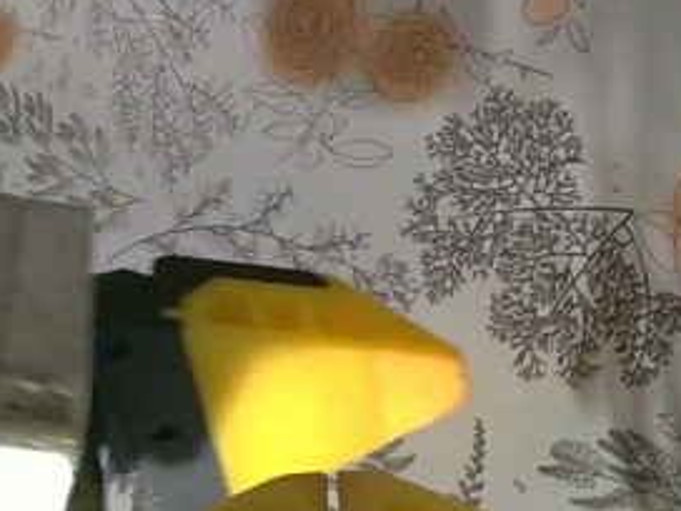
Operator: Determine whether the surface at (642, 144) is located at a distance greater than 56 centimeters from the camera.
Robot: nope
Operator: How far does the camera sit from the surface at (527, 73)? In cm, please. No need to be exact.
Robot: 25 centimeters
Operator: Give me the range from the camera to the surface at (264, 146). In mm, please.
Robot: 304 millimeters
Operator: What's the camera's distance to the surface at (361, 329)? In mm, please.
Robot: 211 millimeters
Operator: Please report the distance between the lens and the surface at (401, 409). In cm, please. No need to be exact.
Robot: 22 centimeters
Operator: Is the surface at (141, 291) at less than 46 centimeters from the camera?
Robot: yep
